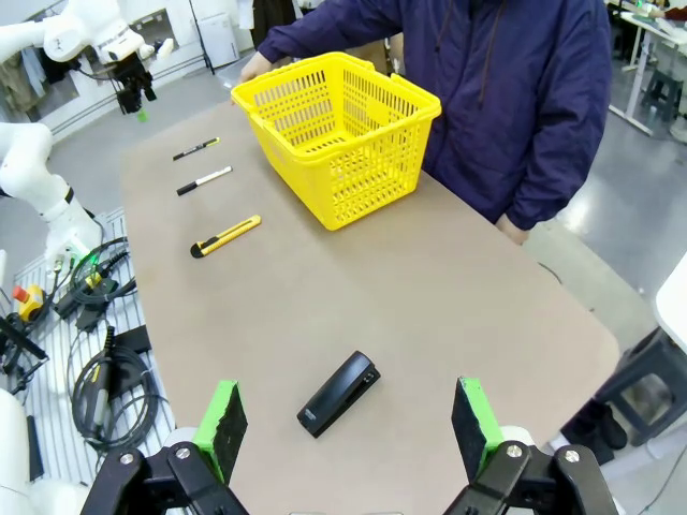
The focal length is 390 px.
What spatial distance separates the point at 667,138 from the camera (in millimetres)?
2228

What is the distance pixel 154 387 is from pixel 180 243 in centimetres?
28.9

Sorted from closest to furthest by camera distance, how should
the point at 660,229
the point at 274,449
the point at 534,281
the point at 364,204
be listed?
the point at 274,449, the point at 534,281, the point at 364,204, the point at 660,229

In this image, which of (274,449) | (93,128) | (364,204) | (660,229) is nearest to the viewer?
(274,449)

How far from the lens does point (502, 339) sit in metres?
0.505

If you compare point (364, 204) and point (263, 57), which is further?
point (263, 57)

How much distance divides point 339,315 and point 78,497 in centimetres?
44.8

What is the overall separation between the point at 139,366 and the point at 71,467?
27.3cm

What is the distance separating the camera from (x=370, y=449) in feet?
1.438

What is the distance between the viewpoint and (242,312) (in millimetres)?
590

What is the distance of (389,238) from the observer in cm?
64.8

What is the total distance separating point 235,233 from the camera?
0.696 metres

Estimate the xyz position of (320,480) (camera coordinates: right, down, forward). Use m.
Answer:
(-0.028, 0.256, 0.419)

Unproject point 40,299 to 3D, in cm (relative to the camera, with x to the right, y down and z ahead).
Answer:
(-80.4, 8.8, 80.7)

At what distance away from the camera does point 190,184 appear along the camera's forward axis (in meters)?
0.821

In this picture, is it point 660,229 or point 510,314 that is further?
point 660,229

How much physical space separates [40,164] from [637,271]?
7.760 feet

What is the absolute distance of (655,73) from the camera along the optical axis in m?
2.373

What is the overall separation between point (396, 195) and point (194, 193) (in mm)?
440

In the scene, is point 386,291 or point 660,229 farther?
point 660,229

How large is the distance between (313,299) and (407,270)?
151mm

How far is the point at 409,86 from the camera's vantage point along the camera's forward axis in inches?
24.02

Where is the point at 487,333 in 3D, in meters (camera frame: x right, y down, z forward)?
(0.202, 0.093, 0.516)
